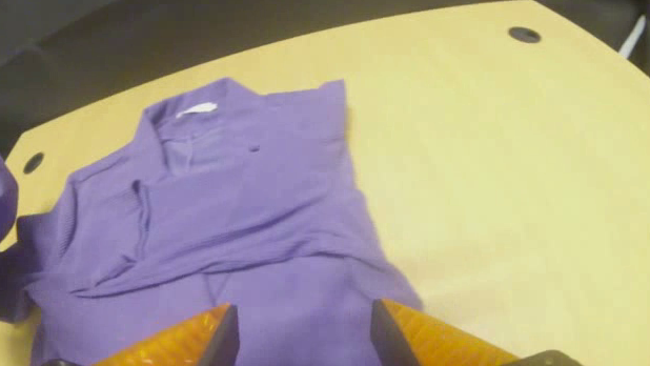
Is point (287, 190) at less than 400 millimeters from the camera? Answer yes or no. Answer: Yes.
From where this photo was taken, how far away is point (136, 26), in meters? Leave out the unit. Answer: 0.422
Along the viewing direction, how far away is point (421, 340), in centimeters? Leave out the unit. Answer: 11.1
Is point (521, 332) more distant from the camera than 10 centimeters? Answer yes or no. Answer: Yes.
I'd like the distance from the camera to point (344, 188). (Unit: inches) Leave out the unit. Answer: 10.6
